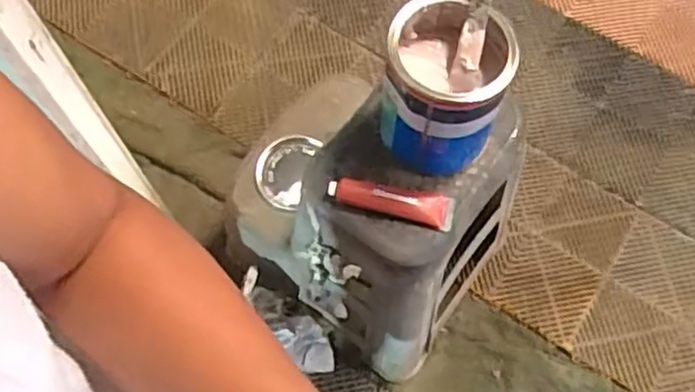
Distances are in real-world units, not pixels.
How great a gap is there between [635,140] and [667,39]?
1.072ft

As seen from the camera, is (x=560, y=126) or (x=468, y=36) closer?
(x=468, y=36)

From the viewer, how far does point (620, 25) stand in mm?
1822

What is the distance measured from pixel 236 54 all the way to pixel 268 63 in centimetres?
8.8

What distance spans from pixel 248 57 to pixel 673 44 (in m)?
1.114

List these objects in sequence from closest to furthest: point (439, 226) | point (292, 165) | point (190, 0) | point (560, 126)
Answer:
point (439, 226) < point (292, 165) < point (560, 126) < point (190, 0)

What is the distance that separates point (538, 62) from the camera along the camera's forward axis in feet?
5.755

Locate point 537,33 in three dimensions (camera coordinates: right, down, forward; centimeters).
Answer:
(49.0, -41.9, 178.3)

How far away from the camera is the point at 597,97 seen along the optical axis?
1750mm

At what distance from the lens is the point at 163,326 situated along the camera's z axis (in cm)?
38.5

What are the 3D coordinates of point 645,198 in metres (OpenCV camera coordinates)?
(0.714, 0.006, 1.636)

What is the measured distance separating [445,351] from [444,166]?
594 millimetres

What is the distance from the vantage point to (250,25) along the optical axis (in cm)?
182.8

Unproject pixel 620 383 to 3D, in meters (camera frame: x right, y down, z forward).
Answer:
(0.582, 0.400, 1.458)

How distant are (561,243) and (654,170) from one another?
31.2cm

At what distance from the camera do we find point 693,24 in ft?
5.977

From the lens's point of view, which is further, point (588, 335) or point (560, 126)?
point (560, 126)

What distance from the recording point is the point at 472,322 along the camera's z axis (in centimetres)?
150.9

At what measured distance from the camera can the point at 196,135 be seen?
5.479 ft

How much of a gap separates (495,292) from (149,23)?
1.143m

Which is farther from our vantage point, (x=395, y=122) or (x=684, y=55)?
(x=684, y=55)

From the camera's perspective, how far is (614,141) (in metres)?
1.697

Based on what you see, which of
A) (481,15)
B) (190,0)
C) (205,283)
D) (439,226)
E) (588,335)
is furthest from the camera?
(190,0)
